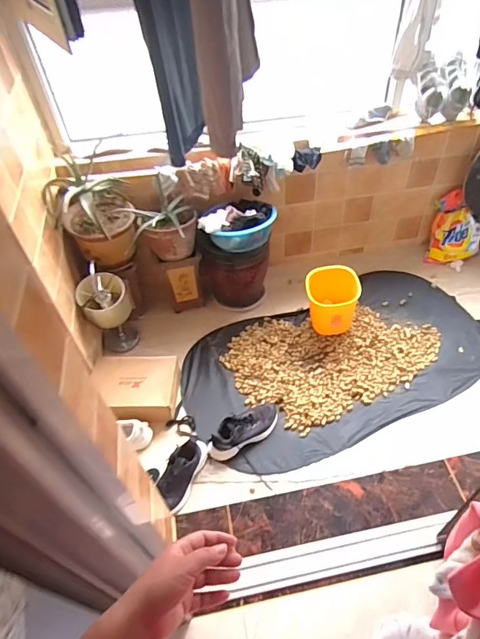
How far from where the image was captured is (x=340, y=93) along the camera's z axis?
1.71 m

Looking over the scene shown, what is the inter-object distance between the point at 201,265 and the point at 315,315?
1.664 ft

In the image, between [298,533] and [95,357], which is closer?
[298,533]

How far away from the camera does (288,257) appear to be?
83.64 inches

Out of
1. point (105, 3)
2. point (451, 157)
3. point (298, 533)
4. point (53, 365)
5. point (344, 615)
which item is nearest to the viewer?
point (53, 365)

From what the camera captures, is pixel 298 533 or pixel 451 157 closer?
pixel 298 533

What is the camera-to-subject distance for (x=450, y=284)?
194.6 cm

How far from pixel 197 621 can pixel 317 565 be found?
0.37m

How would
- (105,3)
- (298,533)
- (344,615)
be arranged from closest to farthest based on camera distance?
(344,615) < (298,533) < (105,3)

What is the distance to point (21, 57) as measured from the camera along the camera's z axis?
1486 millimetres

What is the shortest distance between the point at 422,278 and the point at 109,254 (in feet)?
4.49

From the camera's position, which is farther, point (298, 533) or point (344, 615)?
point (298, 533)

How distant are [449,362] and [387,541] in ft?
2.56

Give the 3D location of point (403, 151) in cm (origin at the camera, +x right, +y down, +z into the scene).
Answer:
(67.2, -67.8, 178.1)

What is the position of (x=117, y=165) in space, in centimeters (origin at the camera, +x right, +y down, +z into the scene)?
(-45.9, -58.0, 175.3)

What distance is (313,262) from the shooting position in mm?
2136

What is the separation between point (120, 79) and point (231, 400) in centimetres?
130.6

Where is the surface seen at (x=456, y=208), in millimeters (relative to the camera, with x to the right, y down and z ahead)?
(990, -497, 1943)

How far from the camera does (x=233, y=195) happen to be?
169.0 centimetres

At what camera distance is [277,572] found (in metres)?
1.21

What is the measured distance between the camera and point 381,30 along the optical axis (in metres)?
1.64

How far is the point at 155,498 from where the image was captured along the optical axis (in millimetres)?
1186

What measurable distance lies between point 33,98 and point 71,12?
562mm
